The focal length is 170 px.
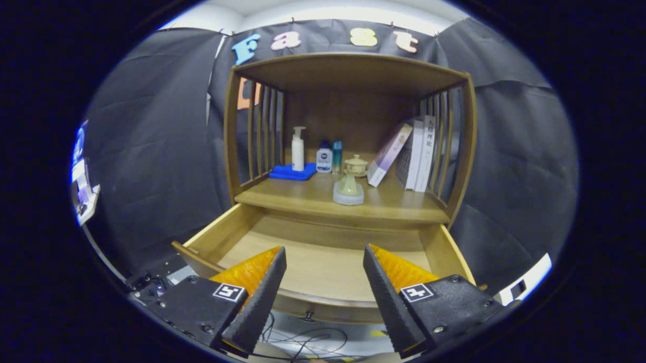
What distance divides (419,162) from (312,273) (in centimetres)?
44.7

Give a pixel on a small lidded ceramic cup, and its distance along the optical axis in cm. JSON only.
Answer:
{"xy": [356, 165], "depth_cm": 58.4}

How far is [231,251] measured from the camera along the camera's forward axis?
1.125ft

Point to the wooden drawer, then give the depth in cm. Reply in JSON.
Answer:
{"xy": [237, 226], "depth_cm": 38.2}

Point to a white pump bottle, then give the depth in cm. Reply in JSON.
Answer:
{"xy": [297, 148], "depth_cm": 60.4}

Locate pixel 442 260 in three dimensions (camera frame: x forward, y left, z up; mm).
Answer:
(248, -247, -190)

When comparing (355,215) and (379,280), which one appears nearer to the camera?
(379,280)

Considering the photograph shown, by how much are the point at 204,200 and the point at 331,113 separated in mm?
1099

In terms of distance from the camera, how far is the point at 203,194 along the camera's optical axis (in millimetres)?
1018

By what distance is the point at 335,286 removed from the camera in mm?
271

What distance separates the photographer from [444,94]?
13.42 inches

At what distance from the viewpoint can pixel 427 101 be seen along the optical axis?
0.427 m

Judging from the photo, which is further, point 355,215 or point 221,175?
point 221,175

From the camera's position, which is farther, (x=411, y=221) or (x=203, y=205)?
(x=203, y=205)

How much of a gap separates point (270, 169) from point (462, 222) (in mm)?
1034

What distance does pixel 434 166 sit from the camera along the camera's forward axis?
1.393 feet

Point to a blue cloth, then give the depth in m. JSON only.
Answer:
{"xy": [291, 174], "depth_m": 0.567}

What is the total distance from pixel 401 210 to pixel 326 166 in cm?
36.3

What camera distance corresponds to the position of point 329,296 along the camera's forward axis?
24.6 centimetres

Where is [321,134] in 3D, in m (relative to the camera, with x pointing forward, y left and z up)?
(0.644, 0.005, 0.210)

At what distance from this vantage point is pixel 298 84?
471 mm
